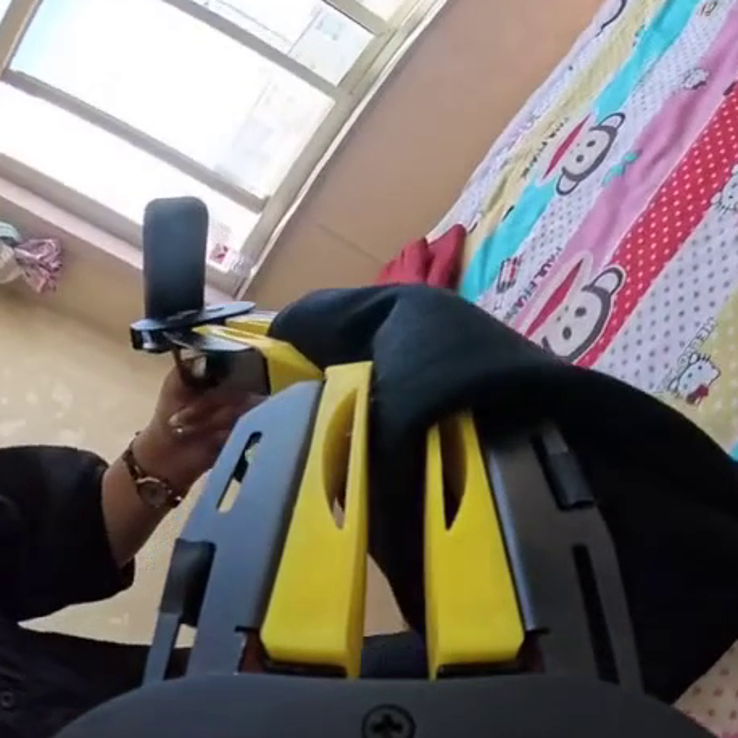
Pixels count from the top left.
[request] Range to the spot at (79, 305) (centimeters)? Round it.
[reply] It's 170cm away.
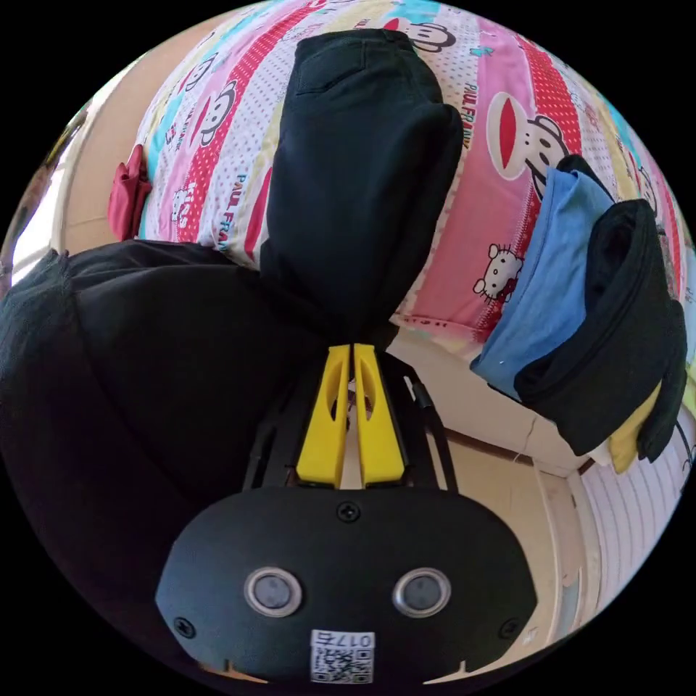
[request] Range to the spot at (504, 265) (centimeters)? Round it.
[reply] It's 24cm away.
